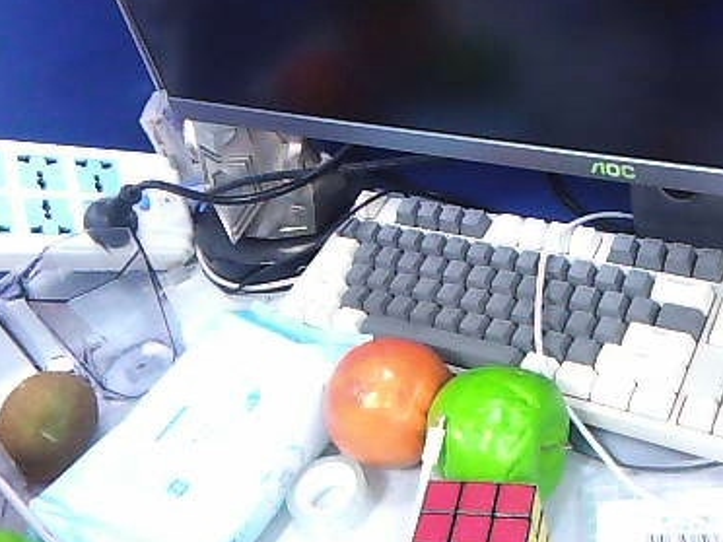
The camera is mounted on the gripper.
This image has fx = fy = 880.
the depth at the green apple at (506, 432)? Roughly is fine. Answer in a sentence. The camera's distance to the green apple at (506, 432) comes out to 46 centimeters.
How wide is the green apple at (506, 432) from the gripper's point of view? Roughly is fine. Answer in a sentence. The span of the green apple at (506, 432) from edge to edge is 8 centimeters.
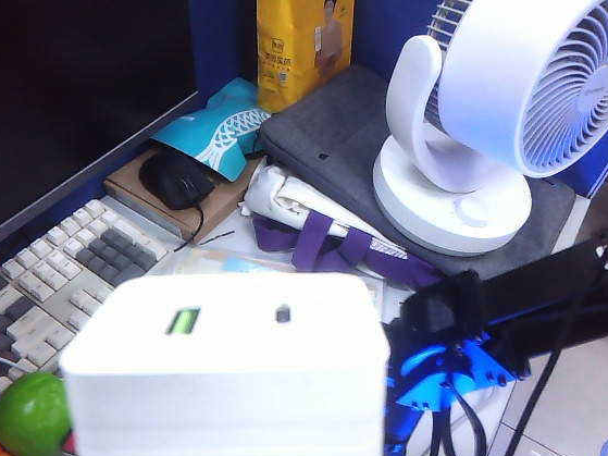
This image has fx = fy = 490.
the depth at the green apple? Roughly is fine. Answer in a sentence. The camera's distance to the green apple comes out to 44 centimeters.
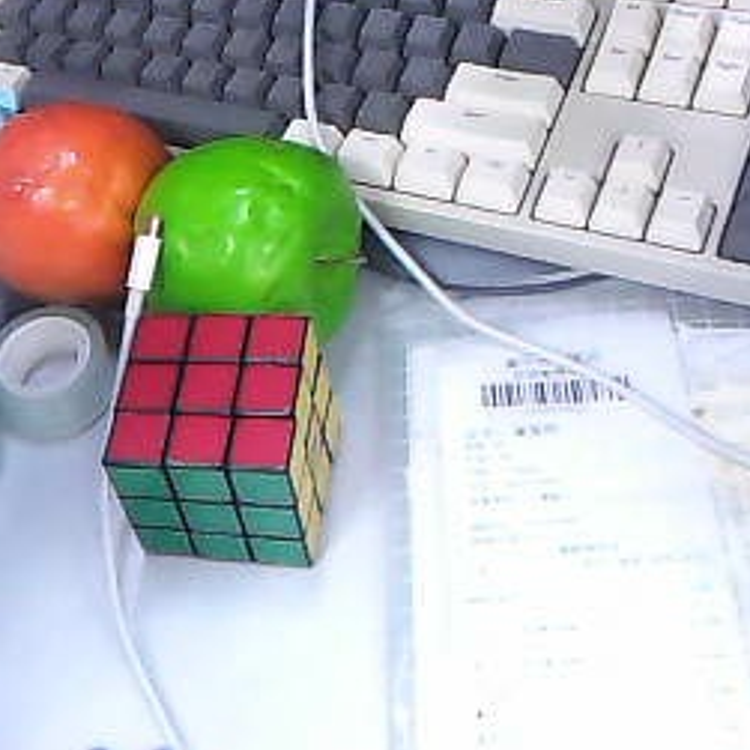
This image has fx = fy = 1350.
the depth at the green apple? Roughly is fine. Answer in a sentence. The camera's distance to the green apple comes out to 44 centimeters.
